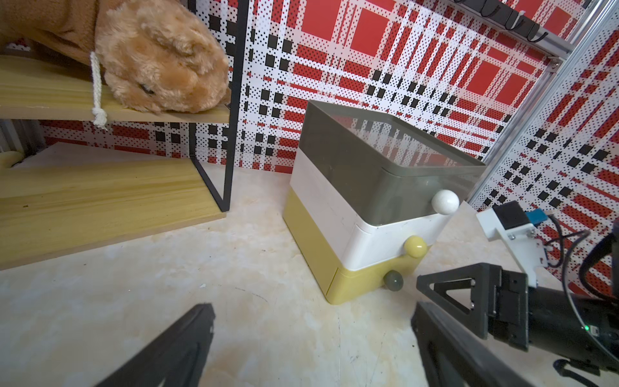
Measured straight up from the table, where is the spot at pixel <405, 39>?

Around 0.348 m.

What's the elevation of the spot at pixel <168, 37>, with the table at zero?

Around 0.254 m.

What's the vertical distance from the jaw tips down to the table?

Around 0.190 m.

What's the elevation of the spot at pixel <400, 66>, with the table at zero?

Around 0.300 m.

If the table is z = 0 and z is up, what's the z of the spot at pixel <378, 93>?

Around 0.233 m.

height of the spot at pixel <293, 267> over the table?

Around 0.000 m.

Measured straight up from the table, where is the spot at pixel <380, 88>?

Around 0.245 m.

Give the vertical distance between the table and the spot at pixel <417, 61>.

Around 0.320 m.

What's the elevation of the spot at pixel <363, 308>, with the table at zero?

Around 0.000 m.

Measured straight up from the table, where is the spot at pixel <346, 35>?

Around 0.320 m.

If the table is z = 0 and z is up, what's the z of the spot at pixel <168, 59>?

Around 0.236 m.

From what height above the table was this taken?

Around 0.280 m.

